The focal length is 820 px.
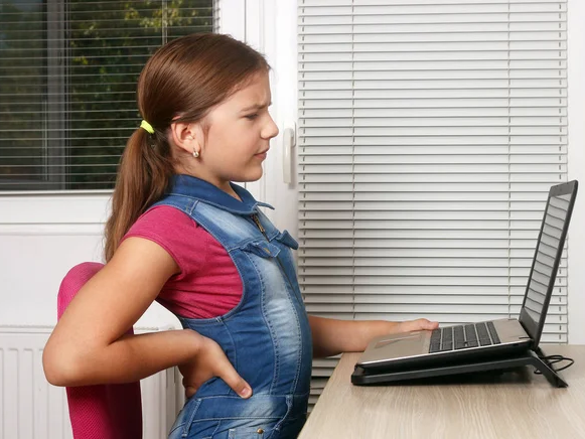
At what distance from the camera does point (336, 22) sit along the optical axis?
7.16 ft

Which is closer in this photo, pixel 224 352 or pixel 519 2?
pixel 224 352

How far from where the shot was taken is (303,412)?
1.29 metres

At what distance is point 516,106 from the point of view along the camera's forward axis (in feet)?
7.04

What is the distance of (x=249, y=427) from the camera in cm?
117

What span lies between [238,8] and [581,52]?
0.91 meters

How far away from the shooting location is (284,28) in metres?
2.22

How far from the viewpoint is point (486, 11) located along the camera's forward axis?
2151mm

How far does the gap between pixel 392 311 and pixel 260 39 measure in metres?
0.81

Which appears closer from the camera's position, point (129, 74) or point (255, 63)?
point (255, 63)

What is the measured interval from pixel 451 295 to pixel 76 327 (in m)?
1.36

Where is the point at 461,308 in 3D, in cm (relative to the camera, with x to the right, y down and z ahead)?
(45, 24, 218)

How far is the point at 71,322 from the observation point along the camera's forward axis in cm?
101

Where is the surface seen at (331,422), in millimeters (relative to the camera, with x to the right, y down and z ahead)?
(46, 236, 958)

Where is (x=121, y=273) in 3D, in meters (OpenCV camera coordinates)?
(-0.22, 0.07, 1.06)

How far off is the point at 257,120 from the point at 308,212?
930 mm

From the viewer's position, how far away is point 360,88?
218 centimetres

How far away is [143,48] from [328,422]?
160 centimetres

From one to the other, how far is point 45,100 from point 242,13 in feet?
2.04

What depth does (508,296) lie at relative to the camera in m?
2.16
